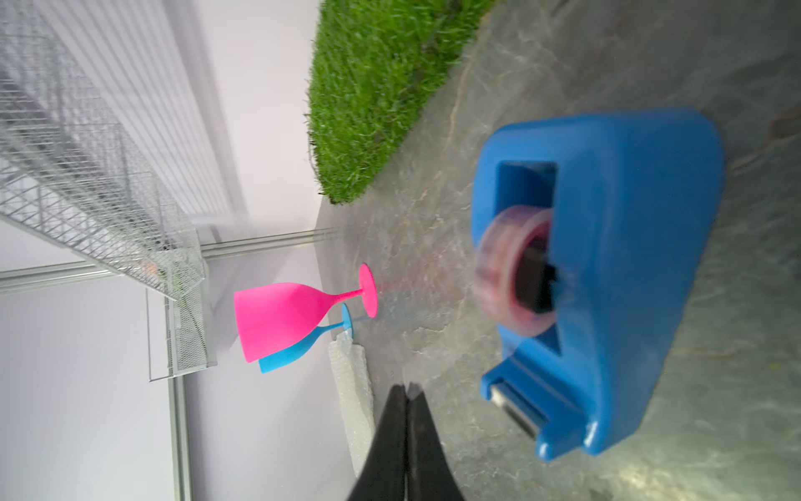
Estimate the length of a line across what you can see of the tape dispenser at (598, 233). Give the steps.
Real size ~ 11.1 cm
Endpoints: (594, 114), (607, 448)
Size in pixels = sqrt((607 - 594)**2 + (448 - 114)**2) = 334 px
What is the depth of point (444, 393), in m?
0.252
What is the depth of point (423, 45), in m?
0.162
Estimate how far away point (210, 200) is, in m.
0.609
